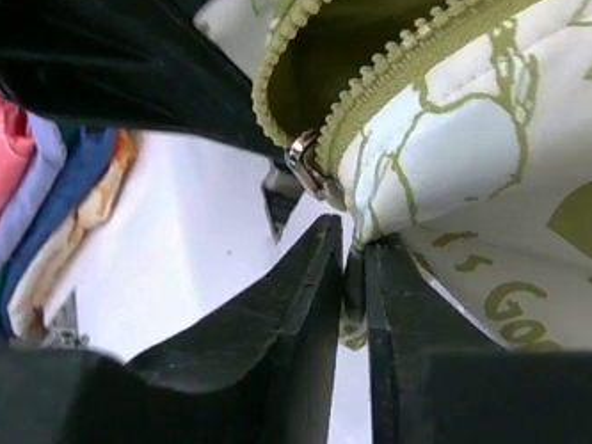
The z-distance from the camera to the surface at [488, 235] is 127 millimetres.
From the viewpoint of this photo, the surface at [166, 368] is 73 millimetres away.
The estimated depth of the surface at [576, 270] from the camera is 132 millimetres.
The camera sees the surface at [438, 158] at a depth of 113 millimetres.
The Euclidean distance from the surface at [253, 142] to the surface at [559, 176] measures 84 millimetres.
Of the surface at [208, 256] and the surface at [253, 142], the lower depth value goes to the surface at [253, 142].
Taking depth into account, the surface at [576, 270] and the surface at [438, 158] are 41 millimetres apart.
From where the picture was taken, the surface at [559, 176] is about 113 millimetres away.
